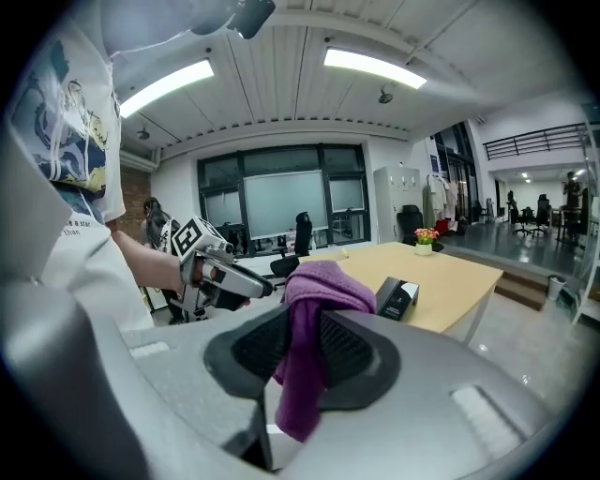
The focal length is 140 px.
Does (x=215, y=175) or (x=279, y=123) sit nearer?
(x=279, y=123)

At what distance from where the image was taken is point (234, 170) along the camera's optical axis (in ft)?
8.080

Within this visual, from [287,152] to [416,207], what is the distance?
2.584 meters

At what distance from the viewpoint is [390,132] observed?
7.574 ft

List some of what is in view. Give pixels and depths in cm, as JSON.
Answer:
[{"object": "cloth", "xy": [322, 292], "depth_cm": 9.6}]

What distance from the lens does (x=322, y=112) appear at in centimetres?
193.1

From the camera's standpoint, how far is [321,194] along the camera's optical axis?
8.918ft

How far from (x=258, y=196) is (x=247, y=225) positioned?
58.1 cm

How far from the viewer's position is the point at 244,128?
1.997 metres

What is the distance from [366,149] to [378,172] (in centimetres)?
62.8

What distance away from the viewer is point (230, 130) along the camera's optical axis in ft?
6.450

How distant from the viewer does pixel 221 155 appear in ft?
7.713

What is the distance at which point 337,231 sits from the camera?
9.499ft

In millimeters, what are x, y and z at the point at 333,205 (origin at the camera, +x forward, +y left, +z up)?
(2785, -570, 629)

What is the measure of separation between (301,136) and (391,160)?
6.086 ft

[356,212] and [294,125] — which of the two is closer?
[294,125]

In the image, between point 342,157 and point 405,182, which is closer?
point 405,182

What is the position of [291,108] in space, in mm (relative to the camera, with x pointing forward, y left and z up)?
(1748, 211, 1985)
